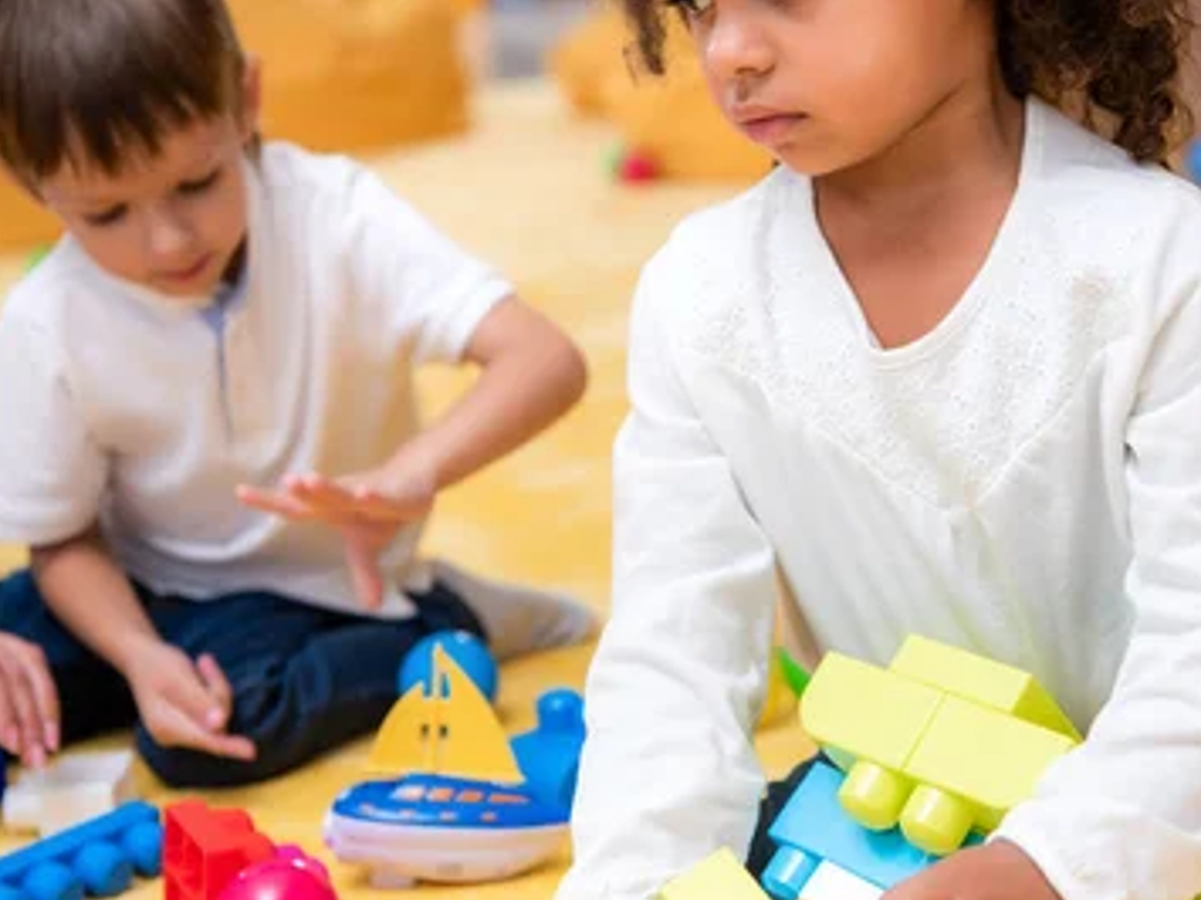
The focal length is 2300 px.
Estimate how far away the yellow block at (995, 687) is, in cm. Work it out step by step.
Edge pixels: (891, 663), (1078, 733)
True size: about 8.2 cm
Size in the image = sqrt((1078 - 891)^2 + (733 - 663)^2) = 200 px
Distance = focal length * true size / size in the image = 2300 * 8.2 / 200 = 94.3 cm
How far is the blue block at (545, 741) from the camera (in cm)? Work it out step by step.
Edge pixels: (565, 686), (544, 796)
True size: about 6.0 cm
Size in the image = sqrt((565 - 544)^2 + (796 - 686)^2) = 112 px
Distance = focal length * true size / size in the image = 2300 * 6.0 / 112 = 123.2 cm
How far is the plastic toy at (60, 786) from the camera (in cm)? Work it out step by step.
Edge pixels: (1, 816), (133, 765)
True size: about 7.9 cm
Size in the image = sqrt((133 - 1)^2 + (816 - 765)^2) = 142 px
Distance = focal length * true size / size in the image = 2300 * 7.9 / 142 = 128.0 cm
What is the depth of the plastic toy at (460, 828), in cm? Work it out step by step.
Edge pixels: (323, 828), (568, 828)
True size: about 12.6 cm
Size in the image = 568 - 323 = 245 px
Distance = focal length * true size / size in the image = 2300 * 12.6 / 245 = 118.3 cm
